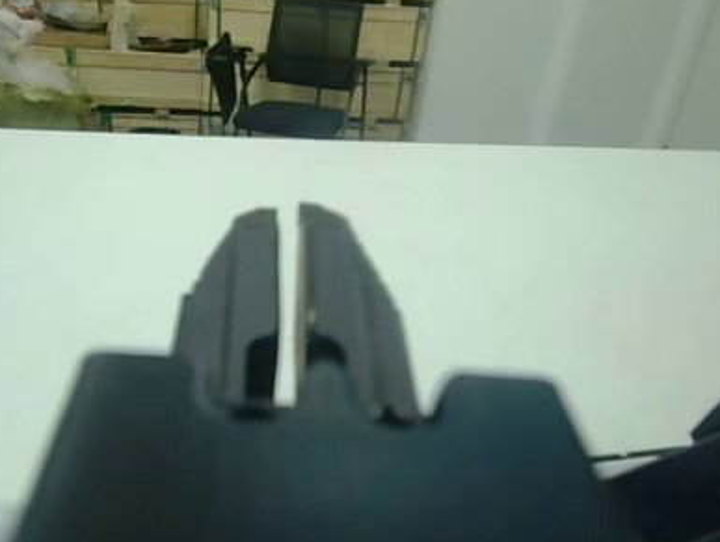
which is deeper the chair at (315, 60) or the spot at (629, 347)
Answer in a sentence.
Comparing the chair at (315, 60) with the spot at (629, 347), the object at greater depth is the chair at (315, 60).
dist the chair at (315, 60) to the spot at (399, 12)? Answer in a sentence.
The vector from the chair at (315, 60) to the spot at (399, 12) has a length of 0.46 m.
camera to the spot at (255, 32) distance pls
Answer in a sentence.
From the viewpoint of this photo, the spot at (255, 32) is 2.23 m away.
